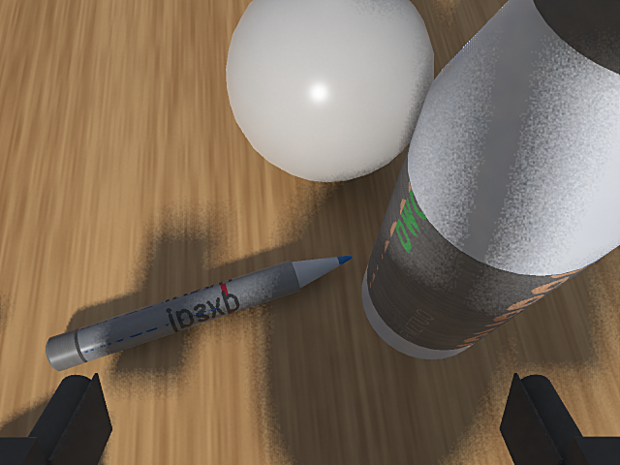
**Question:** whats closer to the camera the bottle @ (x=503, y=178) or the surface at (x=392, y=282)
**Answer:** bottle @ (x=503, y=178)

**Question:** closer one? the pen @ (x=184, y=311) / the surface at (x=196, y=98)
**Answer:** pen @ (x=184, y=311)

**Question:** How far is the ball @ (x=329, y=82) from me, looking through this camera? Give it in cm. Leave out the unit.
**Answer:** 13.1

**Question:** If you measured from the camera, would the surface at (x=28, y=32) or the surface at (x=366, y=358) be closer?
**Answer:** surface at (x=366, y=358)

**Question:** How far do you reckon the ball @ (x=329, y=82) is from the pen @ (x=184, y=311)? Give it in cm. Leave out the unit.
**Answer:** 8.1

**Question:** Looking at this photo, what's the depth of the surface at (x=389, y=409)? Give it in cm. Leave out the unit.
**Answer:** 15.1

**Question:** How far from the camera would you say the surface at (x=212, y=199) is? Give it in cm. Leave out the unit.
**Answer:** 18.1

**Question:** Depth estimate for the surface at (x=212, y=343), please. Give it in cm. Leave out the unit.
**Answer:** 15.9

